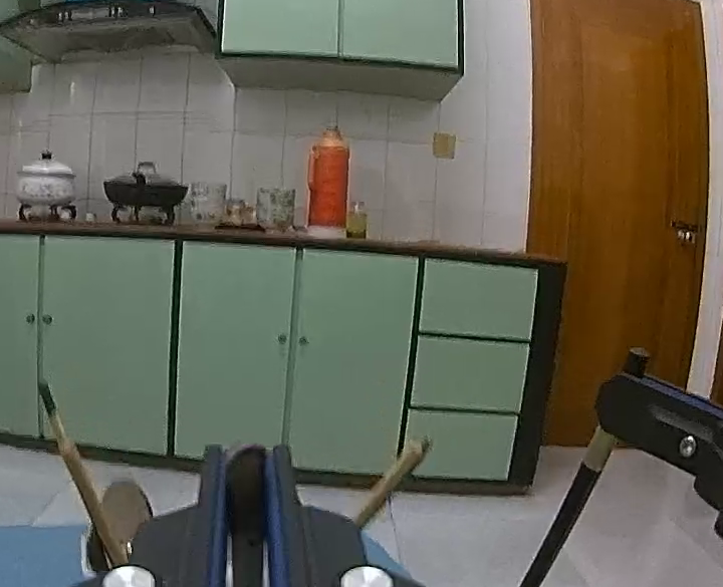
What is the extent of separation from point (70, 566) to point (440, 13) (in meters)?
1.886

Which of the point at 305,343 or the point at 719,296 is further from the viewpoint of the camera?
the point at 719,296

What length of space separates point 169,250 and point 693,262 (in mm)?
2188

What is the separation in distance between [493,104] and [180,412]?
5.431 feet

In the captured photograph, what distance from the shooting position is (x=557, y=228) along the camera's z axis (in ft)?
7.961

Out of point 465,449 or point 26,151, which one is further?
point 26,151

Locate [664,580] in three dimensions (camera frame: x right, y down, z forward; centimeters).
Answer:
(87.0, 75.9, 142.6)

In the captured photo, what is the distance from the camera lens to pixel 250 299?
1.834 m

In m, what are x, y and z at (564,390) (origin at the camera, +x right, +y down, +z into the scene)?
(0.877, 0.400, 2.517)

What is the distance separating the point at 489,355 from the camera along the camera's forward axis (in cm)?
188.6

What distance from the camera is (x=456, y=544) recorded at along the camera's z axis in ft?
5.298

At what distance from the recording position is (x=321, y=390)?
1.875 meters

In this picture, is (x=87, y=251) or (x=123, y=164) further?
(x=123, y=164)

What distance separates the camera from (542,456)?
238.5 cm

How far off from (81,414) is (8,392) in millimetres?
286

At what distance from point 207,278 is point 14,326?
0.693 m

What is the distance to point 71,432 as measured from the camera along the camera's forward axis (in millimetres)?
1862

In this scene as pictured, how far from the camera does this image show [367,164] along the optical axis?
92.66 inches

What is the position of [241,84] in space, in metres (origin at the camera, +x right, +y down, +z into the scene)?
(-0.438, -0.804, 2.244)

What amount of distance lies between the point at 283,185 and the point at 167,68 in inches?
26.60

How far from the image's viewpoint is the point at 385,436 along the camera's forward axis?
190.0 centimetres
